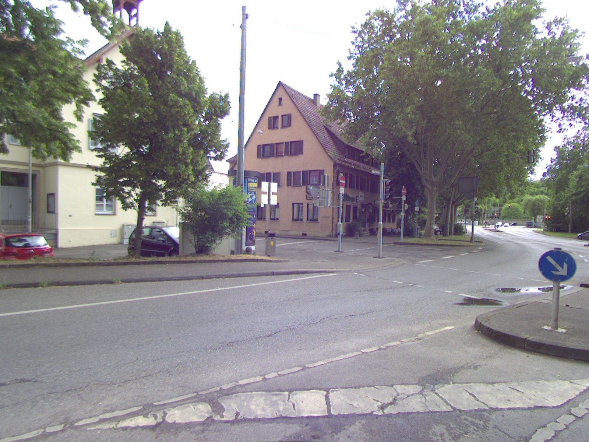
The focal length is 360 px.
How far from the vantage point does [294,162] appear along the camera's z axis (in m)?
34.5

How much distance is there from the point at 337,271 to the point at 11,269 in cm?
814

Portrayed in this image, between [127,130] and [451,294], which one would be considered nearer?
[451,294]

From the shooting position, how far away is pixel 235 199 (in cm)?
1302

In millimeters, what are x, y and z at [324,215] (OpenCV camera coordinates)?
(2704, -491, 32724)

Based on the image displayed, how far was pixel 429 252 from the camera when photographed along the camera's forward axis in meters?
18.4

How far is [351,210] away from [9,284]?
3119cm

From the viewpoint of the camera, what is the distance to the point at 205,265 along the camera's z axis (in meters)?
9.86

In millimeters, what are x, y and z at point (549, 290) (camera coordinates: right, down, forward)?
(5881, 1545, 8371)

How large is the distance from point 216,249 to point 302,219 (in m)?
20.2

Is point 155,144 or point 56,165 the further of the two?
point 56,165

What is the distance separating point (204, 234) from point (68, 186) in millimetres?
13481

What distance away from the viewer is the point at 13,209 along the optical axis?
2148cm

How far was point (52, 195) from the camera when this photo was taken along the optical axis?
2055 centimetres

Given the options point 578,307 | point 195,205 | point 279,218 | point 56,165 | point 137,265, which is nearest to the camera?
point 578,307

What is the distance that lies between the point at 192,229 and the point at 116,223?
13.4 m

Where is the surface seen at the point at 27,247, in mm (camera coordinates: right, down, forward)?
(-9170, 878, 12422)

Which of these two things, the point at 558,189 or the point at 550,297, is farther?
the point at 558,189

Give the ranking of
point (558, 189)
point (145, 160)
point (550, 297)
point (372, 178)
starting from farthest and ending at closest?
point (558, 189) > point (372, 178) > point (145, 160) > point (550, 297)

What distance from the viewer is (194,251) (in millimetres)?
11716

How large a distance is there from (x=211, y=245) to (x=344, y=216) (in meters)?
24.1

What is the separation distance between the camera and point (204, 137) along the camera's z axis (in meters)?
11.7

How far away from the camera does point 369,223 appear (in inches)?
1577
